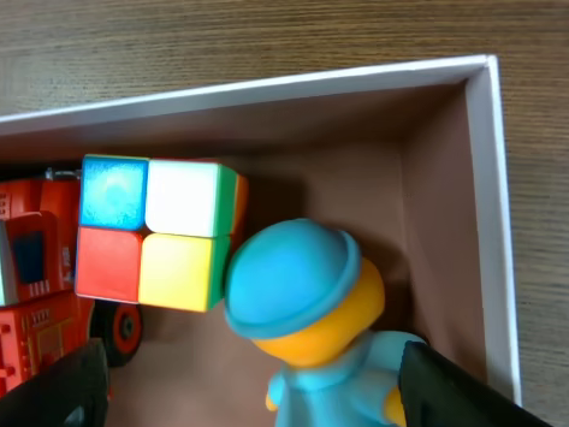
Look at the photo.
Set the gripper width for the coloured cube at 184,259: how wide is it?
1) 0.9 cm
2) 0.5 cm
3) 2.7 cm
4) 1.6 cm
3

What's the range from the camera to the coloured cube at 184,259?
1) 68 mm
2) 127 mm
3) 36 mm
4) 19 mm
2

